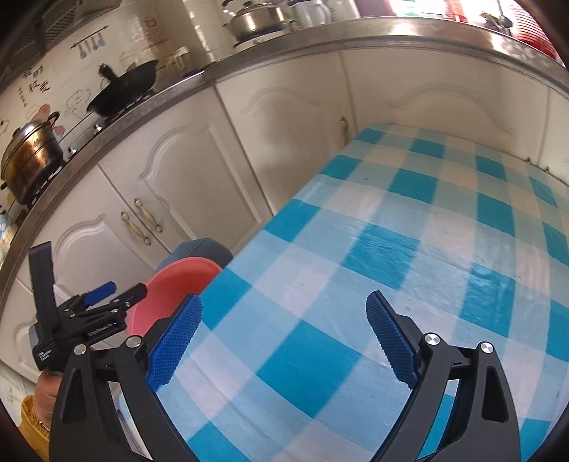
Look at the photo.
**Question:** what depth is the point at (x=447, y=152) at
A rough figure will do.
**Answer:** Maybe 0.25 m.

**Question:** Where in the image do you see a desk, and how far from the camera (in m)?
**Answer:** (x=409, y=249), 0.17 m

